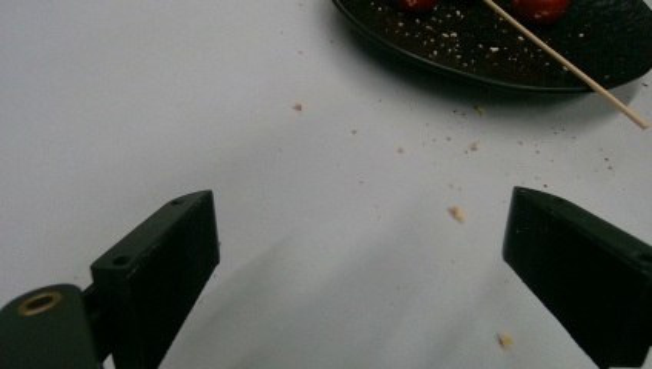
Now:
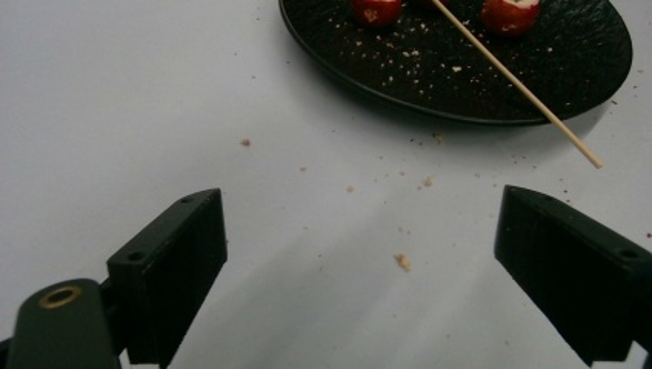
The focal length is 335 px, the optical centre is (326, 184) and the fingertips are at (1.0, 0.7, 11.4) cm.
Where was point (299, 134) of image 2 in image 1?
[347, 102]
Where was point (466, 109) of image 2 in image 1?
[510, 78]
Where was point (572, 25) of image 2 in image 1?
[601, 14]
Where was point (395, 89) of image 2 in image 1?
[440, 61]
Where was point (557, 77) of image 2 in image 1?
[591, 57]
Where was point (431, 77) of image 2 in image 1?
[471, 54]
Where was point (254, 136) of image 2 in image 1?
[305, 101]
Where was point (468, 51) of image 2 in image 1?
[502, 35]
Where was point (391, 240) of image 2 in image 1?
[444, 196]
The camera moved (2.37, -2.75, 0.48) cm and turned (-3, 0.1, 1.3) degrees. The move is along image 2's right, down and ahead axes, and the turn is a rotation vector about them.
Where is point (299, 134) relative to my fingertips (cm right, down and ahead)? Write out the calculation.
Match in image 1: (347, 102)
Lens distortion: small
Without the rotation = (347, 102) rotated by (3, -0.1, -1.3) degrees = (345, 83)
Disparity in y = 83 - 134 = -51 px
Pixels from centre = 83 - 184 = -101 px
Depth = (focal length * move down - pixels from centre * move ahead) / disparity = (335 * (-2.75) - (-101) * 0.48) / (-51) = (-921.25 - (-48.48)) / (-51) = -872.77 / (-51) = 17.1 cm
Right of the camera = (x - centre x) * depth / focal length = (299 - 326) * 17.1 / 335 = -1.4 cm
Down from the camera = (y - centre y) * depth / focal length = (134 - 184) * 17.1 / 335 = -2.6 cm
Offset = (right, down, depth) - fingertips = (-1.4, -2.6, 17.1) - (1.0, 0.7, 11.4) = (-2.4, -3.3, 5.7) cm
Would the fingertips close on that exact spot? no
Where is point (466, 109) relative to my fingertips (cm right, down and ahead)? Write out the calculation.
Match in image 1: (510, 78)
Lens distortion: small
Without the rotation = (510, 78) rotated by (3, -0.1, -1.3) degrees = (510, 54)
Disparity in y = 54 - 109 = -55 px
Pixels from centre = 54 - 184 = -130 px
Depth = (focal length * move down - pixels from centre * move ahead) / disparity = (335 * (-2.75) - (-130) * 0.48) / (-55) = (-921.25 - (-62.4)) / (-55) = -858.85 / (-55) = 15.6 cm
Right of the camera = (x - centre x) * depth / focal length = (466 - 326) * 15.6 / 335 = 6.5 cm
Down from the camera = (y - centre y) * depth / focal length = (109 - 184) * 15.6 / 335 = -3.5 cm
Offset = (right, down, depth) - fingertips = (6.5, -3.5, 15.6) - (1.0, 0.7, 11.4) = (5.5, -4.2, 4.2) cm
Would the fingertips close on that exact spot? no
